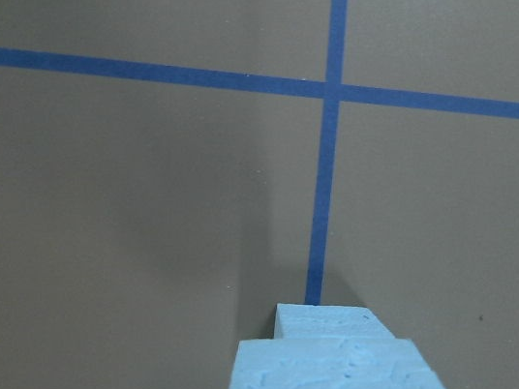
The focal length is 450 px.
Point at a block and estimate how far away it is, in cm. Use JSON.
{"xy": [298, 321], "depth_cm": 24.1}
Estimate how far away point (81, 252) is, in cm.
26.3
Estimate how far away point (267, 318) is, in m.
0.28
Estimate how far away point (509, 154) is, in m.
0.28
